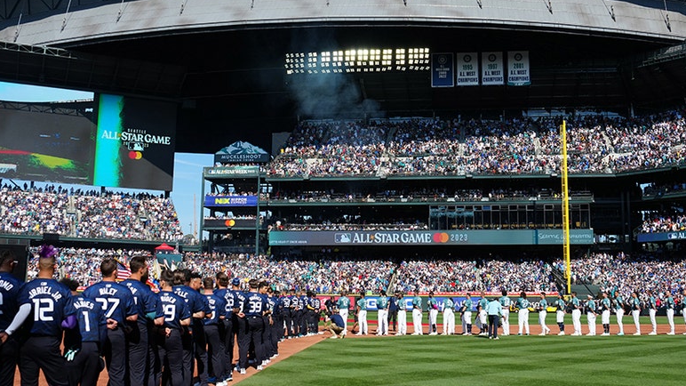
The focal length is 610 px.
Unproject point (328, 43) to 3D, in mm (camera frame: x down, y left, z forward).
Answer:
(-11431, 1079, 47462)

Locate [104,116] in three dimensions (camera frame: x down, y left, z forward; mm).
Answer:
(-6415, 20114, 52671)

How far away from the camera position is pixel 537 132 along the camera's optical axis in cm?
5496

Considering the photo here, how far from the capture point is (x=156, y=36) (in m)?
45.7

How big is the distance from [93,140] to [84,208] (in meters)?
5.88

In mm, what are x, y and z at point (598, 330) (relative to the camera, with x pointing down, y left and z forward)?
(6589, -12269, 28281)

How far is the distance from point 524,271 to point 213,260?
85.0 ft

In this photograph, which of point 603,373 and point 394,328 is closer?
point 603,373

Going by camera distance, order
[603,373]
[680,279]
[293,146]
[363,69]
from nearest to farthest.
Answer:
1. [603,373]
2. [680,279]
3. [363,69]
4. [293,146]

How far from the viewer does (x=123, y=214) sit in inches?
2099

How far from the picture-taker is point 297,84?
5508cm

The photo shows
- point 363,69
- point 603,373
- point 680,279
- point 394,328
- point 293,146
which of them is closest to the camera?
point 603,373

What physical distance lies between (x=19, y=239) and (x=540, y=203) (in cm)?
4109

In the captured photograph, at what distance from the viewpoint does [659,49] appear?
46.7 m

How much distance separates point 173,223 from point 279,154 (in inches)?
469

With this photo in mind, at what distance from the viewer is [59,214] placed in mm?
51028

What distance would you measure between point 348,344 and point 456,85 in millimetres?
33863

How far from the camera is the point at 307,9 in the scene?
44205 millimetres

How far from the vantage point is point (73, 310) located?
21.9ft

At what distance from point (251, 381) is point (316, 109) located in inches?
1939

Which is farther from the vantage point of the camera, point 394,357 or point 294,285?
point 294,285

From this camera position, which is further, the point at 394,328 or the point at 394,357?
the point at 394,328

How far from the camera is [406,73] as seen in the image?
52532 mm
